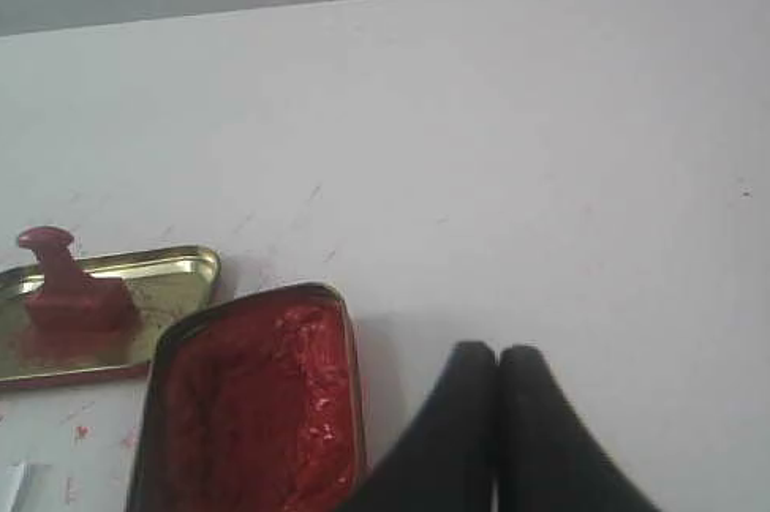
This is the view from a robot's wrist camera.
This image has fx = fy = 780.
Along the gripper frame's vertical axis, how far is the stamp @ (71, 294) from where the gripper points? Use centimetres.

down 11.8

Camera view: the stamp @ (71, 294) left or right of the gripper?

left

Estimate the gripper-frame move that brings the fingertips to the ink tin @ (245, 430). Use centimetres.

left 10.1 / down 13.4 / forward 16.7

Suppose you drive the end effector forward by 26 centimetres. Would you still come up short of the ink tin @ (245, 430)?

No

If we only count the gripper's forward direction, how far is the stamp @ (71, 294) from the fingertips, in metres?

0.256

